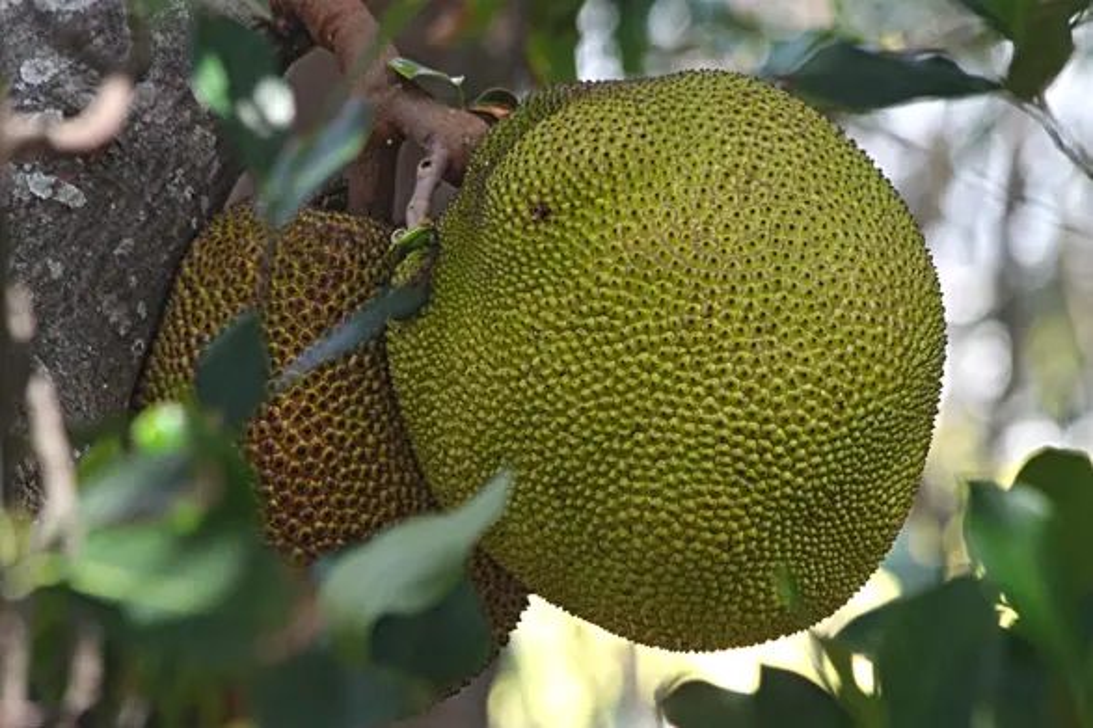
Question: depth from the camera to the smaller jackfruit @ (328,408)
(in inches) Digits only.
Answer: 47.1

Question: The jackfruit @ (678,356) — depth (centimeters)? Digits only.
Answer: 109.7

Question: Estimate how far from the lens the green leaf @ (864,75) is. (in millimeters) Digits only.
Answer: 1178

